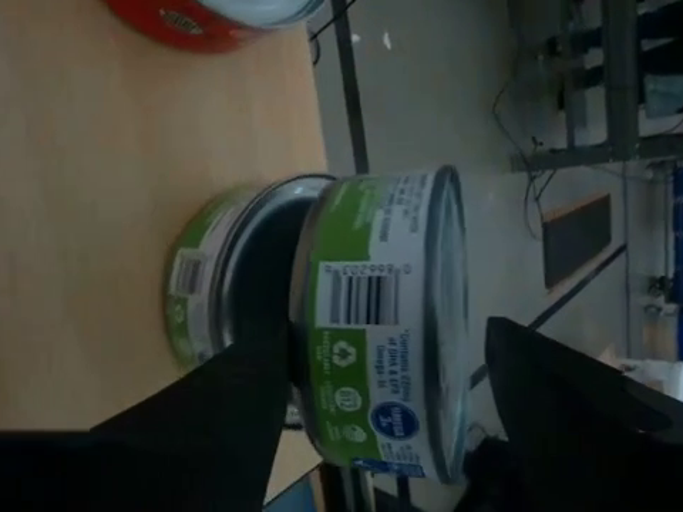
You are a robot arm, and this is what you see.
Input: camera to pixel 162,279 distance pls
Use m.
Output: 0.148 metres
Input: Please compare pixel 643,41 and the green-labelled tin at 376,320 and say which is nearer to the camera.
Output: The green-labelled tin at 376,320
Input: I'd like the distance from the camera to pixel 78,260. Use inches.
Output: 5.1 inches
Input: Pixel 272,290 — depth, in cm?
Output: 13.3 centimetres
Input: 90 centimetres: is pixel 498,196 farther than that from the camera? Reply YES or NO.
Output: YES
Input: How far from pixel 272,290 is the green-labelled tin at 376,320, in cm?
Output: 4.5 centimetres
